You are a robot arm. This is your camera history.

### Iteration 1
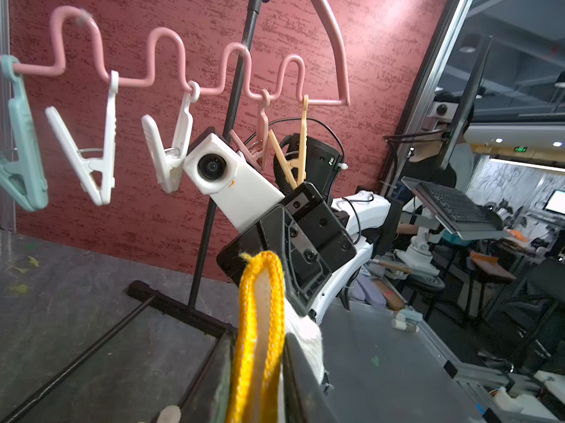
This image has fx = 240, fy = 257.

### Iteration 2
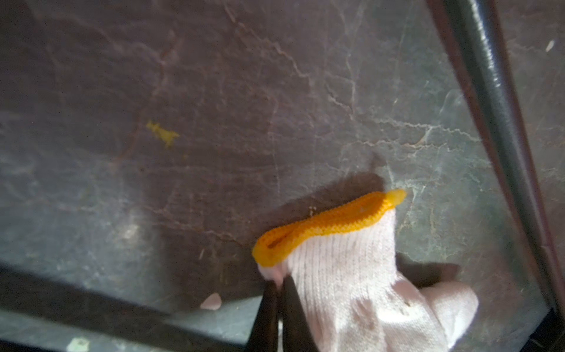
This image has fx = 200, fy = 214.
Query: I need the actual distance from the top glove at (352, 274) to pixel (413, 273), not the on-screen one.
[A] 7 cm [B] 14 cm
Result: A
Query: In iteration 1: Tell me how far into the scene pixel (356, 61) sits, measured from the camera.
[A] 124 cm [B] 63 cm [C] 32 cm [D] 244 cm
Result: B
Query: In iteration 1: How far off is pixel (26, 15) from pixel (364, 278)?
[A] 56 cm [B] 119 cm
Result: B
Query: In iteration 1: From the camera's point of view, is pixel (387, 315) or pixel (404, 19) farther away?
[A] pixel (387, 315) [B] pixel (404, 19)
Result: A
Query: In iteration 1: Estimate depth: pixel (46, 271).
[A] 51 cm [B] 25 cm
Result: A
